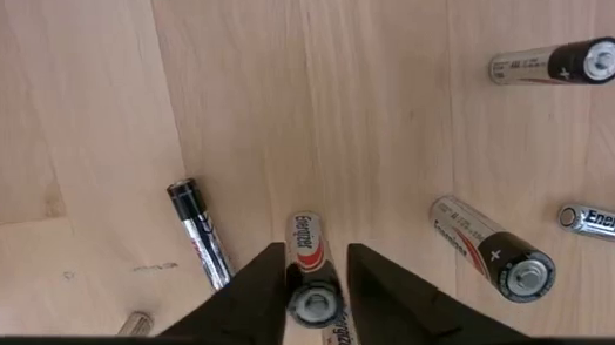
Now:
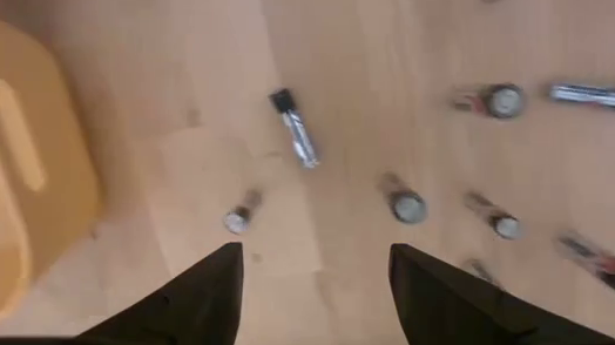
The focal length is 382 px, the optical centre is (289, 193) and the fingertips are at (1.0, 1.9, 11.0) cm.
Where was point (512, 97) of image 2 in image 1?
[537, 270]
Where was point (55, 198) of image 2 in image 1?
out of view
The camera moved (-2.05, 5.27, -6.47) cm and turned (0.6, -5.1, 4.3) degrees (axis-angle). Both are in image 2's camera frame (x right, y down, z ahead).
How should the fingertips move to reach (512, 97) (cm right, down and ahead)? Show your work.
In image 1: (537, 270)
Lens distortion: small
With the camera's turn undone = (537, 270) rotated by (-0.6, 5.1, -4.3) degrees = (595, 258)
Disparity in y = 258 - 97 = 161 px
Pixels from centre = 258 - 193 = 65 px
Depth = (focal length · move down - pixels from centre · move ahead) / disparity = (382 · 5.27 - 65 · (-6.47)) / 161 = (2013.14 - (-420.55)) / 161 = 2433.69 / 161 = 15.1 cm
Right of the camera = (x - centre x) · depth / focal length = (512 - 289) · 15.1 / 382 = 8.8 cm
Down from the camera = (y - centre y) · depth / focal length = (97 - 193) · 15.1 / 382 = -3.8 cm
From the fingertips = (right, down, depth) - fingertips = (8.8, -3.8, 15.1) - (1.0, 1.9, 11.0) = (7.8, -5.7, 4.1) cm
Would the fingertips close on that exact spot? no
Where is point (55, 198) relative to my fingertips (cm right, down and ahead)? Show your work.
In image 1: out of view, so can't triangulate
Estimated depth ≈ 17.9 cm
Right of the camera ≈ -11.1 cm
Down from the camera ≈ 0.3 cm
From the fingertips = (right, down, depth) - fingertips = (-11.1, 0.3, 17.9) - (1.0, 1.9, 11.0) = (-12.1, -1.6, 6.9) cm
Would the fingertips close on that exact spot? no
